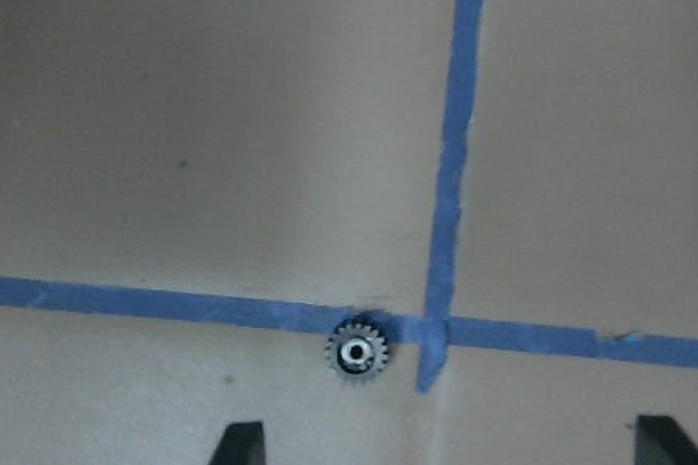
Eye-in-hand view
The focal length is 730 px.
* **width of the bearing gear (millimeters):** 21
